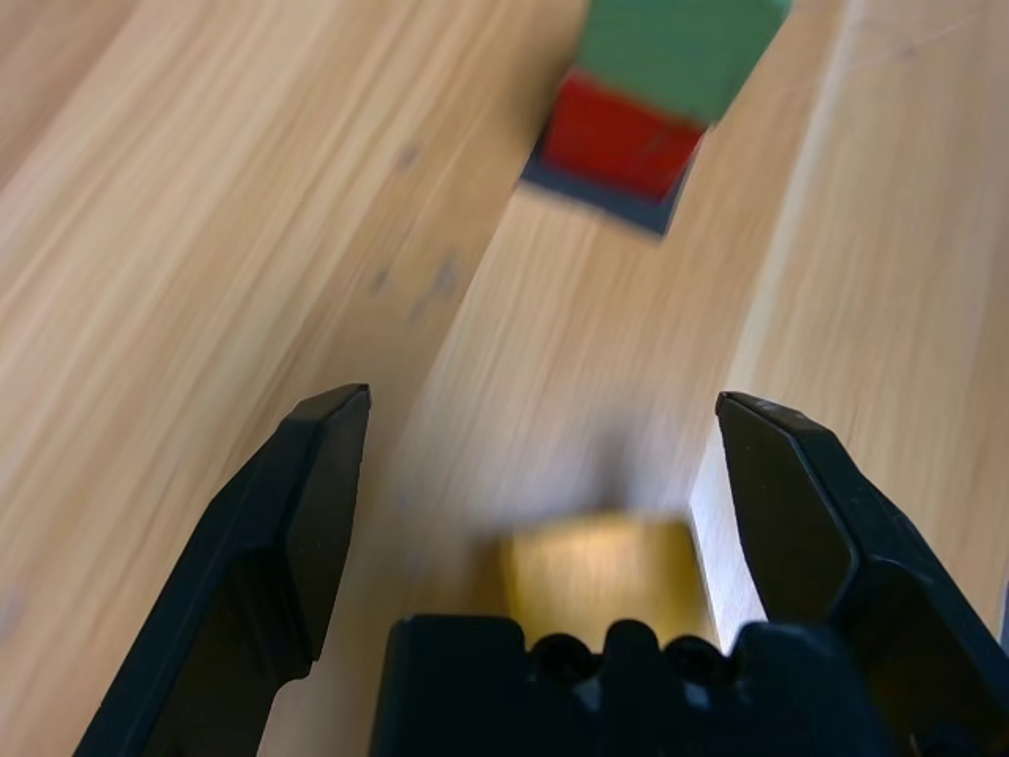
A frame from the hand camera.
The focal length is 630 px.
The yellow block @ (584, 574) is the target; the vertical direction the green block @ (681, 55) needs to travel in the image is down.
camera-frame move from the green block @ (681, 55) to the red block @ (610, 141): 1.1 centimeters left, 0.7 centimeters down and 3.1 centimeters forward
